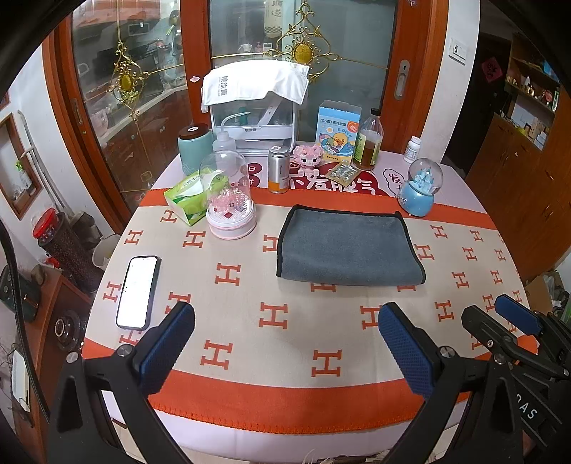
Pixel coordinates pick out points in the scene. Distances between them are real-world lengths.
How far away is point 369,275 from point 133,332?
451mm

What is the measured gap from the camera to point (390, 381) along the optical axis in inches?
10.84

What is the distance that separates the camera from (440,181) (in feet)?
1.418

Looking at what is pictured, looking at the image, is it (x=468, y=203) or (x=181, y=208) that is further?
(x=468, y=203)

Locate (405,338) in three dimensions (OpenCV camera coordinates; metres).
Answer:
(0.054, 0.043, 0.080)

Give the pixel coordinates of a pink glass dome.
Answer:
(230, 200)

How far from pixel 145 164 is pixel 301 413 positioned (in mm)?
1156

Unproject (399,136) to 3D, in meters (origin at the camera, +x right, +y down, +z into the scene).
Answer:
(0.453, -0.415, 0.709)

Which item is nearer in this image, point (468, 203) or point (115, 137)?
point (468, 203)

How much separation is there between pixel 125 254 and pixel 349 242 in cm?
50.6

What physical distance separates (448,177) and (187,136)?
937 millimetres

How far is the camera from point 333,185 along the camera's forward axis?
57.8cm

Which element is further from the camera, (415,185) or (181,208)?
(415,185)

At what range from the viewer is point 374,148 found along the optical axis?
56.8 centimetres

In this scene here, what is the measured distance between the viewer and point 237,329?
1.093ft

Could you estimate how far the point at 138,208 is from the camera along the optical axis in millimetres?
510

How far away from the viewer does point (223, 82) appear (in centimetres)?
46.1

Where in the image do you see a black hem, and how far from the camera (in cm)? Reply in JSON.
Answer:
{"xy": [342, 210], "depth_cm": 51.1}

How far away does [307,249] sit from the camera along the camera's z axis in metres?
0.424

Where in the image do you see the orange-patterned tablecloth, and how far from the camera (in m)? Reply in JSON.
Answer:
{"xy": [271, 393], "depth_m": 0.271}

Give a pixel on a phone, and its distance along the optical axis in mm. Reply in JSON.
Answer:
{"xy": [137, 291], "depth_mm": 351}
